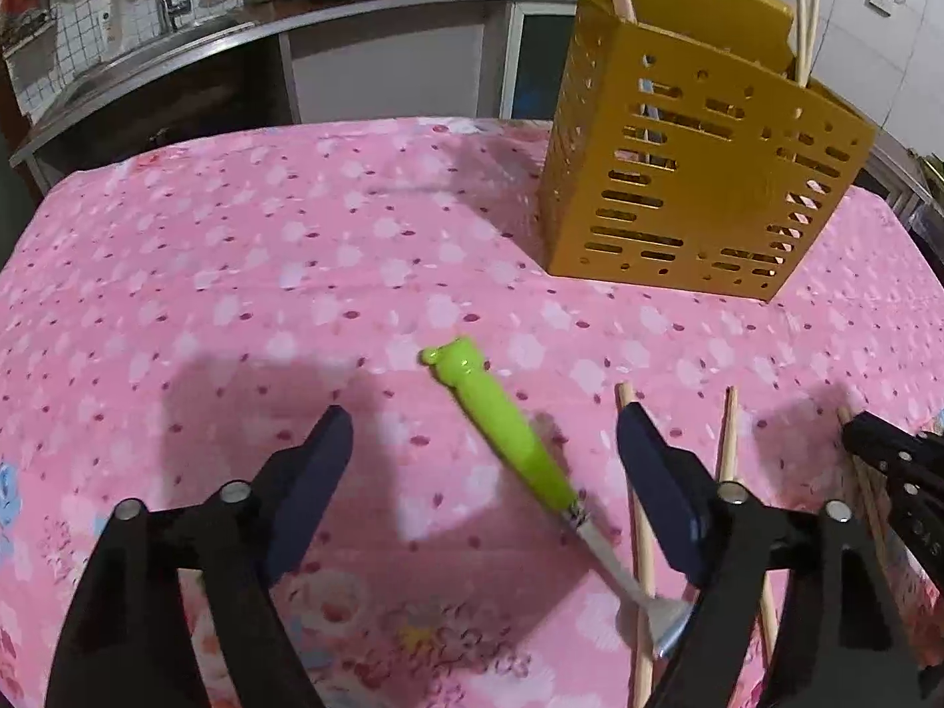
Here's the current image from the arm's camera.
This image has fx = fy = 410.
Is the green handle more than 4 centimetres in width?
Options: Yes | No
No
The yellow basket seen at <694, 170> from the green handle seen at <458, 362>, distance?
Options: 12.9 centimetres | 7.0 centimetres | 3.8 centimetres | 2.1 centimetres
12.9 centimetres
